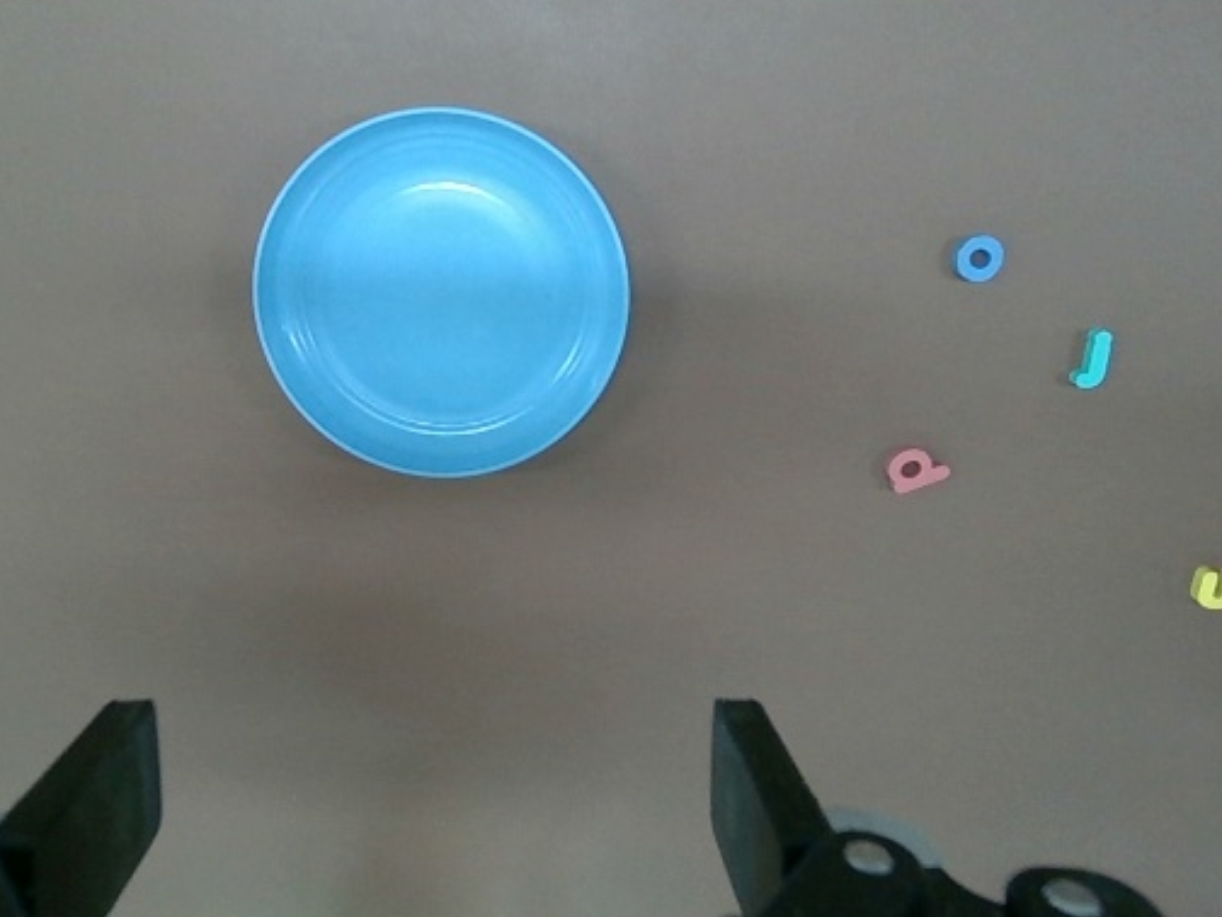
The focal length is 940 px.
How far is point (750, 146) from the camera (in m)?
0.495
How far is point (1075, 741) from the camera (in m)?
0.583
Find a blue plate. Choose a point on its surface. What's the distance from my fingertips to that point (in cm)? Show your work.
Where the fingertips would meet: at (438, 720), depth ≈ 16.4 cm
Blue plate: at (444, 282), depth ≈ 51.1 cm
Forward = object depth - fingertip depth = 51.1 - 16.4 = 34.7 cm
Right of the fingertips ≈ -1.8 cm
Down from the fingertips ≈ -10.7 cm
Distance = √(forward² + right² + down²) = √(34.7² + (-1.8)² + (-10.7)²) = 36.4 cm
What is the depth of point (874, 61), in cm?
48.2
